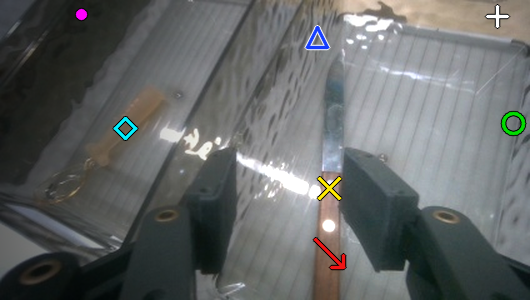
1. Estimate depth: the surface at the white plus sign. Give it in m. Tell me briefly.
About 0.20 m.
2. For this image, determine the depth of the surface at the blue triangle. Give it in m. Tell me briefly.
About 0.21 m from the camera.
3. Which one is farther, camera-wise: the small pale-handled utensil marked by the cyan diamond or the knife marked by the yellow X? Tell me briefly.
the small pale-handled utensil
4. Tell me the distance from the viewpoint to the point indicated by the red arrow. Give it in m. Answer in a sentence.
The point indicated by the red arrow sits about 0.17 m away.
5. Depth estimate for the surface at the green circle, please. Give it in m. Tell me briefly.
0.18 m from the camera.
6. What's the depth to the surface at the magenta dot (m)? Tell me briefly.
0.22 m from the camera.
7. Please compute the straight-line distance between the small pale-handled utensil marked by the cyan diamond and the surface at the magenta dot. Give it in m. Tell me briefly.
About 0.10 m.
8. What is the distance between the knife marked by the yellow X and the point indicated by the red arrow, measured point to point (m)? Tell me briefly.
Approximately 0.05 m.
